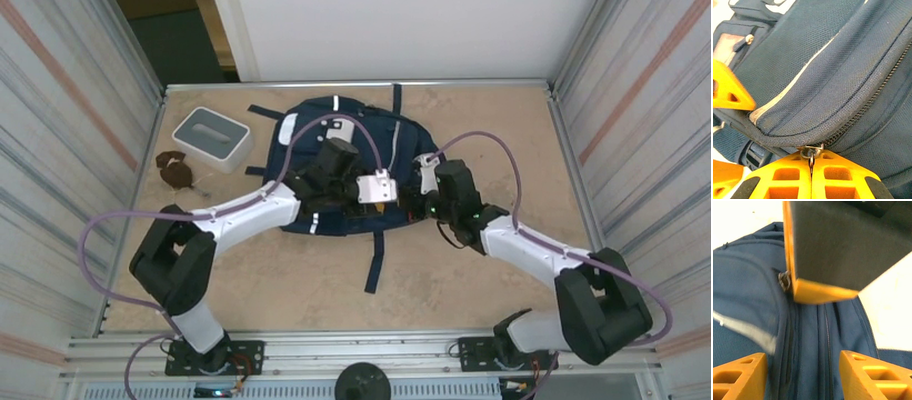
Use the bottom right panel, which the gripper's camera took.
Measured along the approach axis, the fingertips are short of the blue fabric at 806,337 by 0.034 metres.
